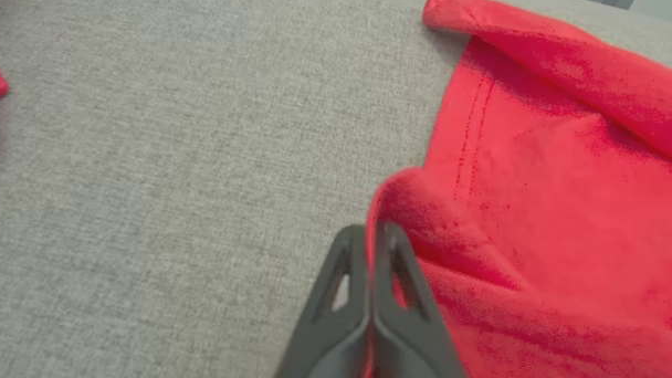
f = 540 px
From where the picture was taken, the point at 33,72 is about 20 centimetres away.
The point at 403,111 sits 21 centimetres from the camera.
From the lens, the point at 633,258 is about 16 centimetres away.
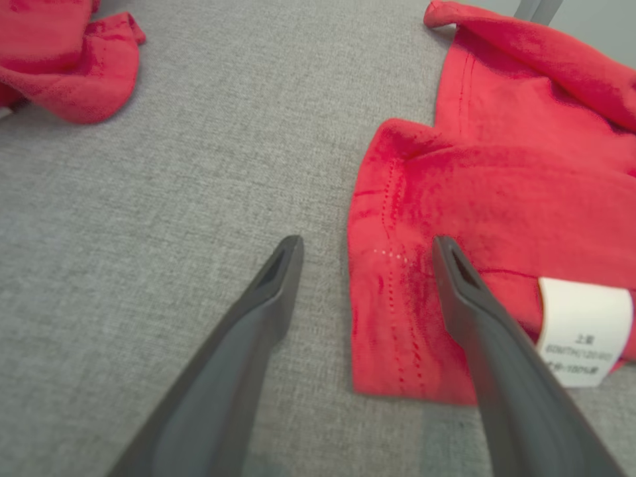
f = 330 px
From where the picture was taken, the point at 608,417 is about 9 centimetres away.
The point at 297,245 sits 10 centimetres from the camera.
From the lens, the point at 413,69 is about 17 centimetres away.
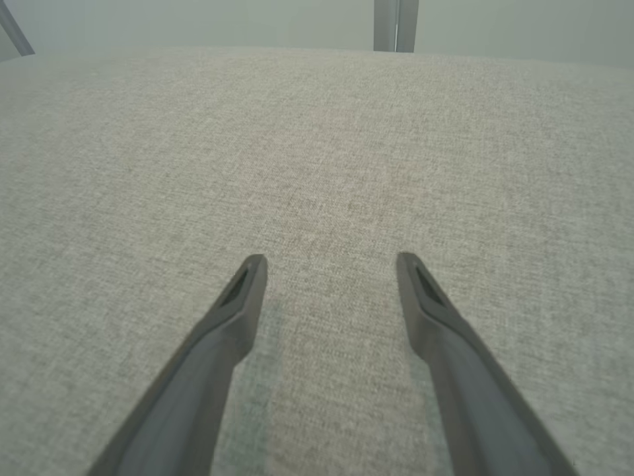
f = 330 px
From where the picture was taken, the point at 490,137 is about 17 centimetres away.
The point at 255,233 sits 14 centimetres from the camera.
From the lens, the point at 419,350 is about 9 centimetres away.
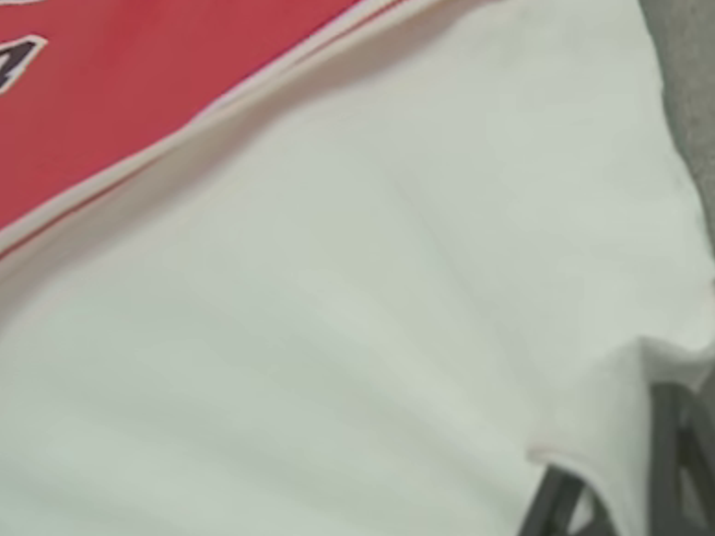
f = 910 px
From where the picture was taken, the point at 34,50 is about 23 centimetres away.
The point at 209,494 sits 14 centimetres from the camera.
From the lens, the point at 481,319 is about 13 centimetres away.
